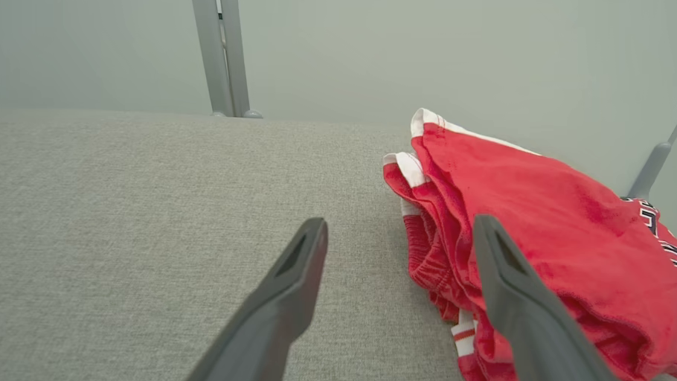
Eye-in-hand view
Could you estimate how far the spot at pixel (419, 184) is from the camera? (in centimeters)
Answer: 21.3 cm
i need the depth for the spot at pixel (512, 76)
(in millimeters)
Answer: 715 mm
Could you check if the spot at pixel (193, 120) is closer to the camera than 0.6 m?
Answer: yep
